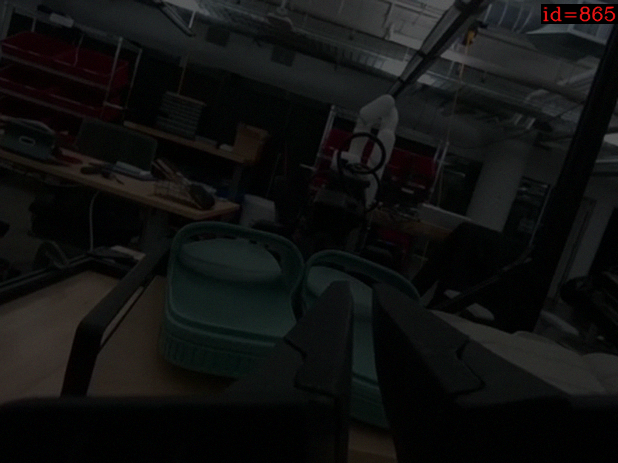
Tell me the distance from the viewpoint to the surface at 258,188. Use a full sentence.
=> From the lens, the surface at 258,188 is about 4.62 metres away.
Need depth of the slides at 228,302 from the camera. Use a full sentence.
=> Seen from the camera, the slides at 228,302 lies at a depth of 0.31 metres.
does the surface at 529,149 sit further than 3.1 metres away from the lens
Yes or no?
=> yes
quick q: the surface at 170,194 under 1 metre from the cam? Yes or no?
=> no
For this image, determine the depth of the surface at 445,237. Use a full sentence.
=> The surface at 445,237 sits 2.43 metres from the camera.
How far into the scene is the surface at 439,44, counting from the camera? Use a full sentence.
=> Seen from the camera, the surface at 439,44 lies at a depth of 3.58 metres.
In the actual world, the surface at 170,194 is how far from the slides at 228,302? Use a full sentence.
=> The surface at 170,194 and the slides at 228,302 sit about 1.96 metres from each other.
